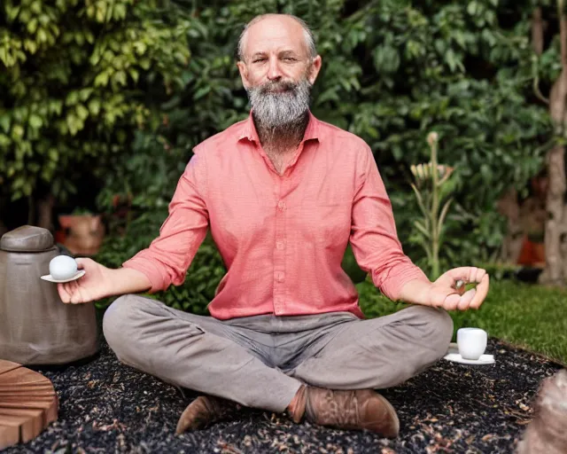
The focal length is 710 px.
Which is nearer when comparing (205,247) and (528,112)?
(205,247)

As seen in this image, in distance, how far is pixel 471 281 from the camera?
2355 mm

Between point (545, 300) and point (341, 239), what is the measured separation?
2245mm

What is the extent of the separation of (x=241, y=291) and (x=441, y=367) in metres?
1.02

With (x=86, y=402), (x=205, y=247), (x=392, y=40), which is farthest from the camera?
(x=392, y=40)

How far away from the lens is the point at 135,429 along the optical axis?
92.9 inches

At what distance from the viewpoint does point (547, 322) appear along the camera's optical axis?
3865mm

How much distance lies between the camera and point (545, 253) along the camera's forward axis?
16.9 ft

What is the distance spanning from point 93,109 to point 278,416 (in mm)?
2810

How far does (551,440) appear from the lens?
1982mm

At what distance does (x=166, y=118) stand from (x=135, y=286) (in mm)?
2745

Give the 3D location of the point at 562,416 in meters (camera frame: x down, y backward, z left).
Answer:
(0.52, -1.95, -0.77)

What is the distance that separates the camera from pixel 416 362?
237cm

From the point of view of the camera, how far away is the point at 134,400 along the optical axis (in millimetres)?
2648

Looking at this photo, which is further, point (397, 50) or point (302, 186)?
point (397, 50)

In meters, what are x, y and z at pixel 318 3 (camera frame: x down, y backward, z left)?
(-1.52, -4.82, -0.24)

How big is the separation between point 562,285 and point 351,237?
112 inches

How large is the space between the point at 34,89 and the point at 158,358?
2818mm

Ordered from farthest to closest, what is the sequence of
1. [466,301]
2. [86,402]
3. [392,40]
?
[392,40] → [86,402] → [466,301]

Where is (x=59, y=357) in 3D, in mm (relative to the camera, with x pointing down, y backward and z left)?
(548, -2963, 937)

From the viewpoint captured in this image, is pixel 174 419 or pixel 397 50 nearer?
pixel 174 419

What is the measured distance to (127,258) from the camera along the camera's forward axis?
4688 mm

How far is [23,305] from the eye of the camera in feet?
9.52
